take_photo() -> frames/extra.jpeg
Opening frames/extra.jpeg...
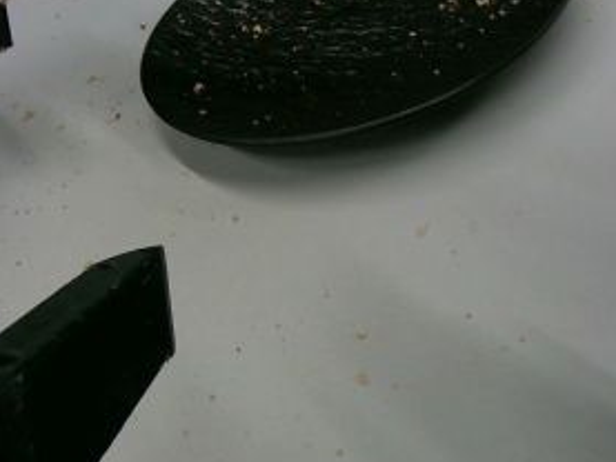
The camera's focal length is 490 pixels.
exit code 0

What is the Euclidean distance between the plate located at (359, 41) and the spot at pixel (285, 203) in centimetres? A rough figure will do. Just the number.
9
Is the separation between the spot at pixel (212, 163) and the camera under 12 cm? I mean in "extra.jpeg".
No
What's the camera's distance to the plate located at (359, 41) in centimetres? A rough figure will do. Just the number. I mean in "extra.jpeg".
22
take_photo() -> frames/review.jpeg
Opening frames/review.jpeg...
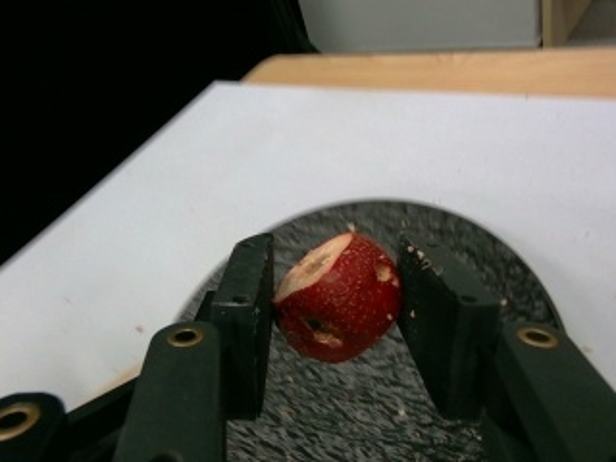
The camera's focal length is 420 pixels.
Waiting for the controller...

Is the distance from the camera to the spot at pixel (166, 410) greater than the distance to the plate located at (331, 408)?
No
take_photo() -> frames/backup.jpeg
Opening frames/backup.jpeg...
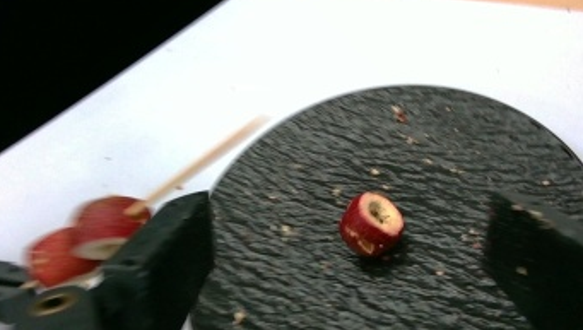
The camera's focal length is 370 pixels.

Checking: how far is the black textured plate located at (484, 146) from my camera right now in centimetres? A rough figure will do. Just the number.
20
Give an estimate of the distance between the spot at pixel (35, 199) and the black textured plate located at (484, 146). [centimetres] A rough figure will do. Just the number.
38
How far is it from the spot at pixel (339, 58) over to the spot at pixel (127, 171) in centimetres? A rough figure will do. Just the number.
21
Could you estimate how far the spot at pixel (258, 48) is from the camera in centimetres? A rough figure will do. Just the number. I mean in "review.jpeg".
110
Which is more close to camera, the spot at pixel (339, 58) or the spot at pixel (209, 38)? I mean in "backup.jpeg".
spot at pixel (339, 58)
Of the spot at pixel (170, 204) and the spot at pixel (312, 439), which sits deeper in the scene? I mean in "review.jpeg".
spot at pixel (170, 204)
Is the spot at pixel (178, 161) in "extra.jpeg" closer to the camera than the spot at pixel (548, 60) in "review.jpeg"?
Yes
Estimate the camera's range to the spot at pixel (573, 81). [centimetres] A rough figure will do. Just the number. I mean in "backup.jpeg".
23
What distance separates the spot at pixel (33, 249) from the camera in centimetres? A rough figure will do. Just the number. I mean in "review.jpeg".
45
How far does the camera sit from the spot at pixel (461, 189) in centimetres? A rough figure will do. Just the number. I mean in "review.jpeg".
27
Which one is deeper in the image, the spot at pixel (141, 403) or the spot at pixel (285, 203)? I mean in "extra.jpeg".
spot at pixel (285, 203)
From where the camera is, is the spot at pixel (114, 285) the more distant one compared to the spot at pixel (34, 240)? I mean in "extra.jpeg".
No
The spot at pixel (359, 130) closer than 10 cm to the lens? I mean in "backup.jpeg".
No
